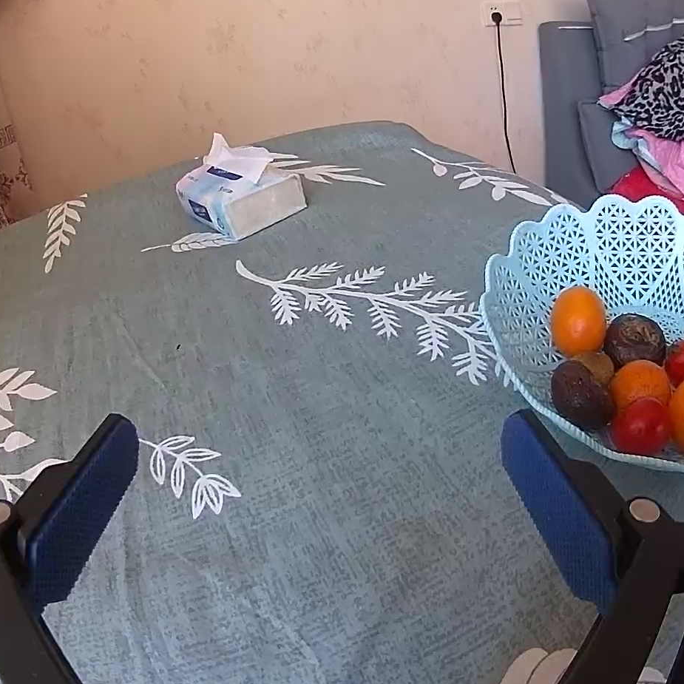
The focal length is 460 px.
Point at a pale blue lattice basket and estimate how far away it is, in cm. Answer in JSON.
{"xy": [671, 267], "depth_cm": 24.8}
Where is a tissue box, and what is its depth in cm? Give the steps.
Location: (235, 206)
Edges: (238, 239), (242, 177)
Size in pixels = sqrt((242 - 238)**2 + (239 - 177)**2) = 62 px
True size ~ 6.1 cm
Distance from the camera = focal length * true size / size in pixels = 460 * 6.1 / 62 = 45.3 cm
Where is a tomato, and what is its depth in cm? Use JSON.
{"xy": [642, 430], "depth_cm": 15.1}
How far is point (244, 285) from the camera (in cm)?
36.9
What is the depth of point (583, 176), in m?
1.38
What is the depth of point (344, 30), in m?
1.14
